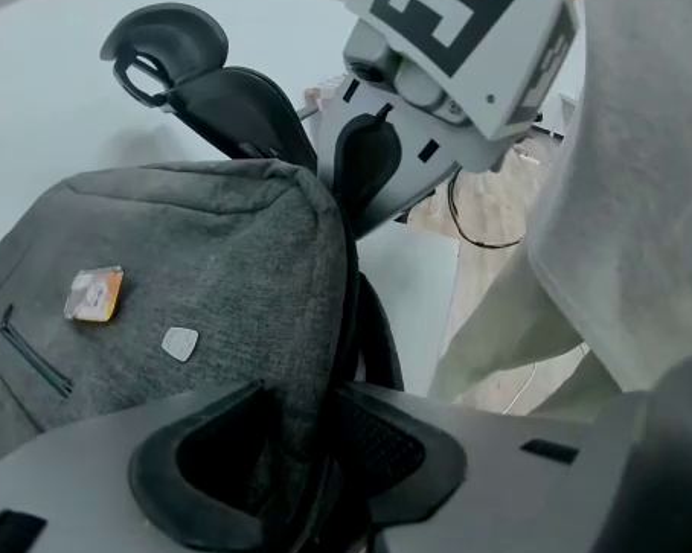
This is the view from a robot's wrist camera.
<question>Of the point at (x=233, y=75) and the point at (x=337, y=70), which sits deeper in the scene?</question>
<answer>the point at (x=337, y=70)</answer>
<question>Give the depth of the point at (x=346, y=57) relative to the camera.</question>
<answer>8.5 cm</answer>
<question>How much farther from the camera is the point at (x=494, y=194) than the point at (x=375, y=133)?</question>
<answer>128.2 cm</answer>
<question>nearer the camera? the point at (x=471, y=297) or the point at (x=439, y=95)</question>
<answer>the point at (x=439, y=95)</answer>
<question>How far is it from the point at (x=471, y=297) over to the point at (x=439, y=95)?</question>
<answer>109.5 cm</answer>
